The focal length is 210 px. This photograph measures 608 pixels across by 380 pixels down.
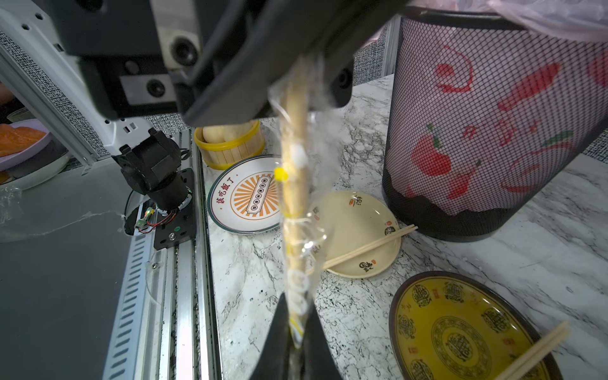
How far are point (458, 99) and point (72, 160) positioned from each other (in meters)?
0.90

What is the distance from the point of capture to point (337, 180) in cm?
45.3

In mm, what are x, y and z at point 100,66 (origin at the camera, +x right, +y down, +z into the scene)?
(-62, -35, 68)

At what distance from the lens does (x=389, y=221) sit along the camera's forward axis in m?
0.35

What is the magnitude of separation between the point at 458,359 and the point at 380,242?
0.14 metres

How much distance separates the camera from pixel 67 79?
26.4 centimetres

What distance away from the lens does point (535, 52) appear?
0.16 meters

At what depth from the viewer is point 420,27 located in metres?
0.20

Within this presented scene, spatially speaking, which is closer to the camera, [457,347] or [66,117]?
[457,347]

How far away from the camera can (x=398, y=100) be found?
279 millimetres

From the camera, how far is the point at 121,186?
532mm

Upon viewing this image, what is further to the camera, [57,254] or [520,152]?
[57,254]

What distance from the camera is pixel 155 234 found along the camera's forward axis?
1.325 feet

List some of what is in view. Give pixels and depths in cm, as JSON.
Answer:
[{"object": "yellow plate", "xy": [461, 331], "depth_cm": 24.7}, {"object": "cream plate", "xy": [355, 211], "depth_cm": 38.4}]

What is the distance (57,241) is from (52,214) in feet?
0.36

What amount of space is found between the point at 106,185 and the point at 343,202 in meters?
0.59

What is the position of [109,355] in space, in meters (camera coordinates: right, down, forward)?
(-0.248, 0.211, 0.281)

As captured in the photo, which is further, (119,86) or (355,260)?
(355,260)
